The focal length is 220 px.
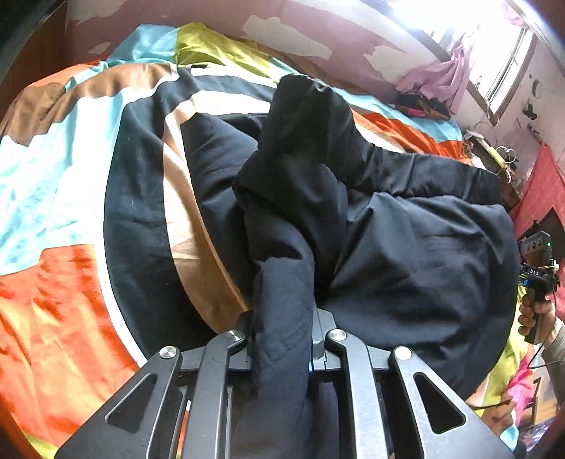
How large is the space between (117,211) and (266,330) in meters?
0.182

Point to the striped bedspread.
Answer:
(71,176)

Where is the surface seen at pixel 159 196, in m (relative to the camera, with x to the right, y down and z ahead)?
(-0.115, -0.038, 0.174)

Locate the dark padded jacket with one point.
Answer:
(405, 254)

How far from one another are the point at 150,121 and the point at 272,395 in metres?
0.267

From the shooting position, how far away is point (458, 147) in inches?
28.36

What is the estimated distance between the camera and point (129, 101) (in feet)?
0.578

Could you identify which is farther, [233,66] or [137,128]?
[233,66]

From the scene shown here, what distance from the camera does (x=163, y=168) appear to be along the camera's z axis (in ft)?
0.588

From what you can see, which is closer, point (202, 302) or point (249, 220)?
point (249, 220)

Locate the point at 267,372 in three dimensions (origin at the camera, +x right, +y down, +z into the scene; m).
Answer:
(-0.006, 0.047, 0.065)

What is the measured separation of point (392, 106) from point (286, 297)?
3.417 feet

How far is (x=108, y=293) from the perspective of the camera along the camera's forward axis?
0.137 m

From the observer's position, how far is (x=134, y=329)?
0.468 feet

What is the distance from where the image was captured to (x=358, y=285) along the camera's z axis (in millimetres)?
157

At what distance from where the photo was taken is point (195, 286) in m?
0.167

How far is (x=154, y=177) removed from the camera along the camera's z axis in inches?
6.89

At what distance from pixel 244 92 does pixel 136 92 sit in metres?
0.153

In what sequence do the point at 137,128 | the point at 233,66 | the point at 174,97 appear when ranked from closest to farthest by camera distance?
the point at 137,128 < the point at 174,97 < the point at 233,66
